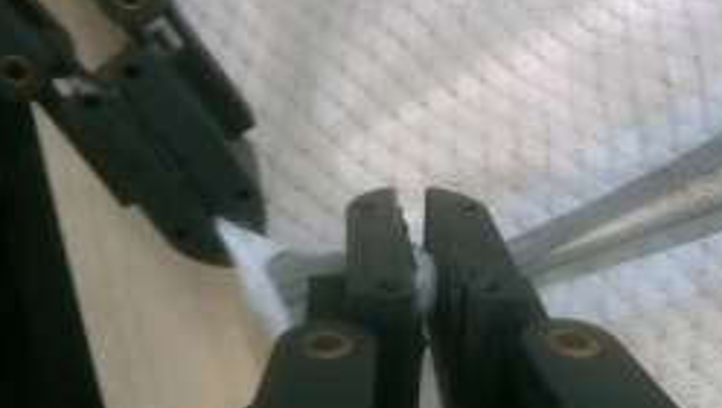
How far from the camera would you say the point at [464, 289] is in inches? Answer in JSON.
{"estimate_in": 2.9}
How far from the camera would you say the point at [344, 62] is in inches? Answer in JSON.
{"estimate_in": 5.7}
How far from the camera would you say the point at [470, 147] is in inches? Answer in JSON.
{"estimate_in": 5.4}
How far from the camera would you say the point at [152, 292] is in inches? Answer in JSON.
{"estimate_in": 5.4}
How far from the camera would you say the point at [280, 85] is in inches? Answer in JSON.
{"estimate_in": 5.7}
